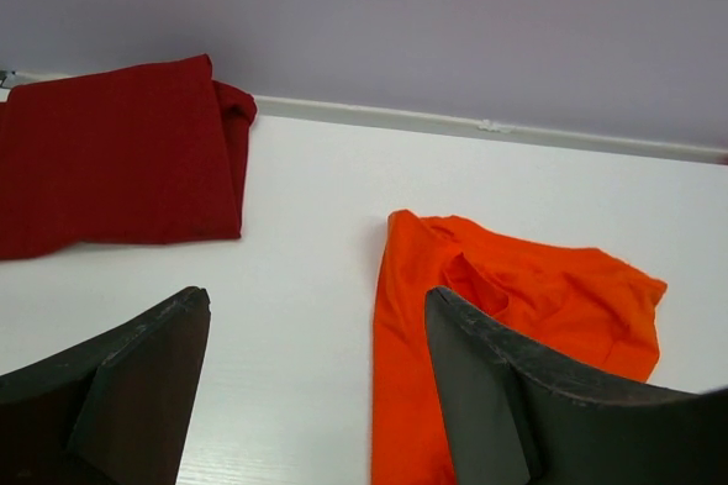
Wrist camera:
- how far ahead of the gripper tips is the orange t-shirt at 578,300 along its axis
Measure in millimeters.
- 170 mm
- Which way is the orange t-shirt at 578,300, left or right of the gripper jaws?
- Right
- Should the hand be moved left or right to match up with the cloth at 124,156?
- Left
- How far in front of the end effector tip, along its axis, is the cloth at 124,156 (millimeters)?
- 289 mm
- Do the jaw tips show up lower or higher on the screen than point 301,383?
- Higher
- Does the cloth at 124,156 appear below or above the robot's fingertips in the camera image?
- Above
